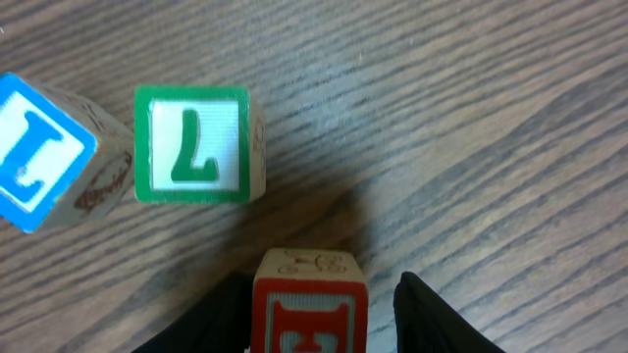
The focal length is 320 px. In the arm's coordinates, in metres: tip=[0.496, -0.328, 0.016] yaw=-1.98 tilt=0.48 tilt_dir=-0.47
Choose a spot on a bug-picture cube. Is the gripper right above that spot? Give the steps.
Bug-picture cube: pixel (310, 293)
Spot straight below the gripper: (311, 289)
Gap right in the image ~ -0.001 m
Gap up in the image ~ 0.006 m
Image right, in the arm's axes = (cos(yaw), sin(yaw)) = (cos(-1.98), sin(-1.98)) = (-0.398, -0.917)
Image up, in the arm's axes = (-sin(yaw), cos(yaw)) = (0.917, -0.398)
Move = gap right * image right + gap up * image up = -0.001 * (-0.398, -0.917) + 0.006 * (0.917, -0.398) = (0.006, -0.001) m
Goal = tip + move = (0.496, -0.328) + (0.006, -0.001) = (0.502, -0.329) m
Length of the move = sqrt(0.006**2 + (-0.001)**2) = 0.006 m
Lined up (within 0.02 m)? 0.006 < 0.02, so yes
